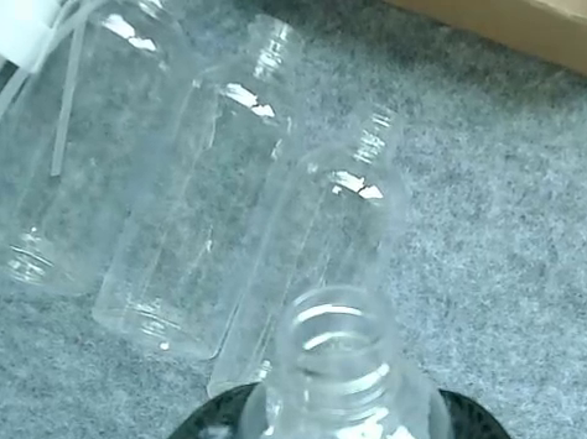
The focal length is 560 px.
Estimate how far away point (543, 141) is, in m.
0.212
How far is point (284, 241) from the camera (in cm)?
21.0
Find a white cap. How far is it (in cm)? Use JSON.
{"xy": [14, 27], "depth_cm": 18.1}
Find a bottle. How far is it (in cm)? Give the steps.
Position in the image: (187, 246)
Opposite edges: (154, 163), (270, 204)
Size in pixels = √((270 - 154)² + (204 - 163)²) = 123 px
True size ≈ 4.4 cm
Distance = focal length · true size / size in pixels = 560 · 4.4 / 123 = 20.0 cm
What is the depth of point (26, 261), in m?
0.204
